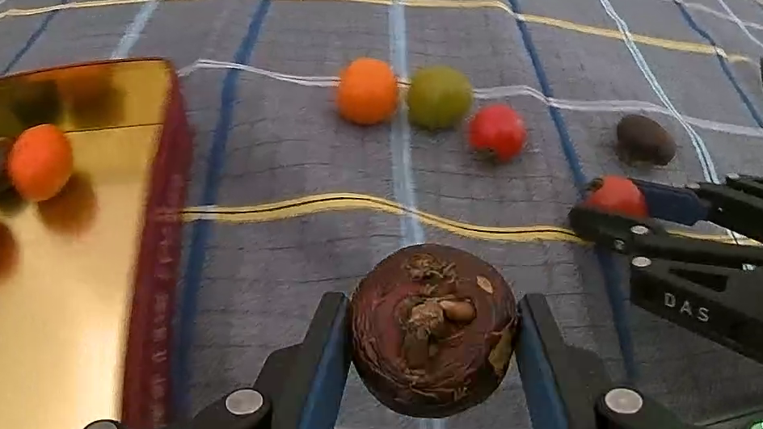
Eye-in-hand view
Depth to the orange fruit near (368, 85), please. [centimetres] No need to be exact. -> ~27 centimetres
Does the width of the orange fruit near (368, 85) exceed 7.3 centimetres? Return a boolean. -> False
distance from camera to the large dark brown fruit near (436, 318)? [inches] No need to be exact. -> ~4 inches
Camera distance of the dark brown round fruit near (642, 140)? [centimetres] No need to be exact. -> ~28 centimetres
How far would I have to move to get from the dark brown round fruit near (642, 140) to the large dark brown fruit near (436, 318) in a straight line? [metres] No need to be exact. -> ~0.23 metres
